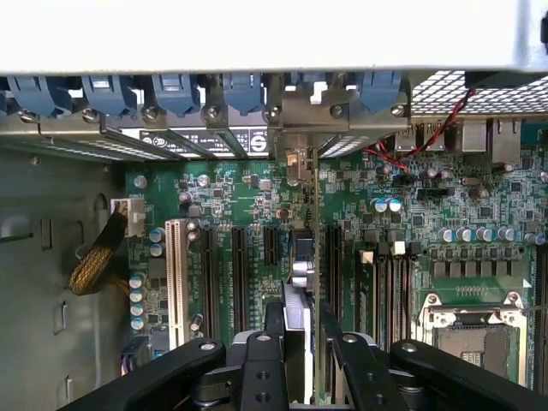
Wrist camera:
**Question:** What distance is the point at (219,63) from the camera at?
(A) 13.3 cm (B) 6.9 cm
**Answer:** (B) 6.9 cm

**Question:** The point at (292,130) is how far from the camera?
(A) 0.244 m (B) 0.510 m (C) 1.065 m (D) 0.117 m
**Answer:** (D) 0.117 m

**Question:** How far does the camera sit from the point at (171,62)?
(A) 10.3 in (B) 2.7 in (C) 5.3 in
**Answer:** (B) 2.7 in

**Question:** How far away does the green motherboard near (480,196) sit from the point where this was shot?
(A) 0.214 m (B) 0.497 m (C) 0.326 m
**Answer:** (A) 0.214 m

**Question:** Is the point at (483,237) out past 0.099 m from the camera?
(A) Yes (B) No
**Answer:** (A) Yes

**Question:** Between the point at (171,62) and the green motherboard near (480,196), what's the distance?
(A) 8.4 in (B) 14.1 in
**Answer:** (A) 8.4 in

